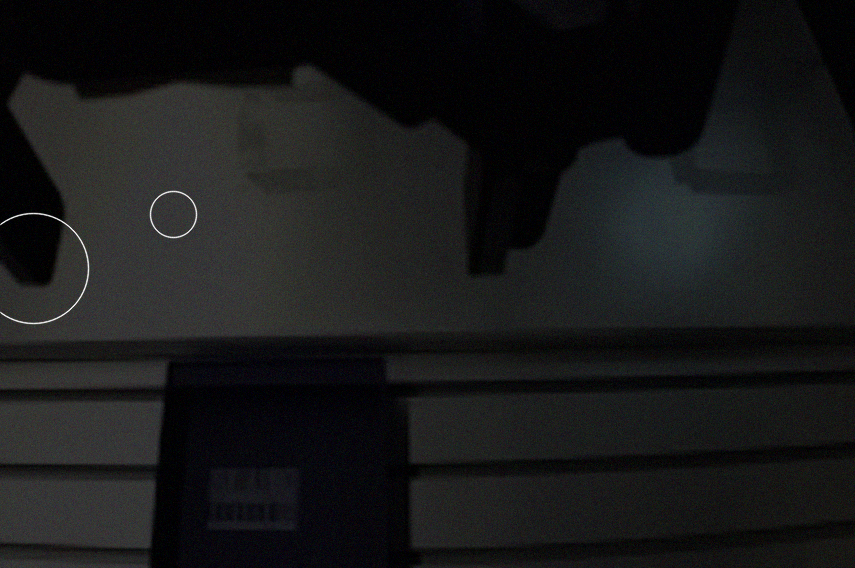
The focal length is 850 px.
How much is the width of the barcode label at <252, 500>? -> 3.5 centimetres
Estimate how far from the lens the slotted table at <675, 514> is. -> 46.1 centimetres
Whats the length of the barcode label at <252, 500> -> 5.1 centimetres
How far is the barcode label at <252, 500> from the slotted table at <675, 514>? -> 23.9 centimetres
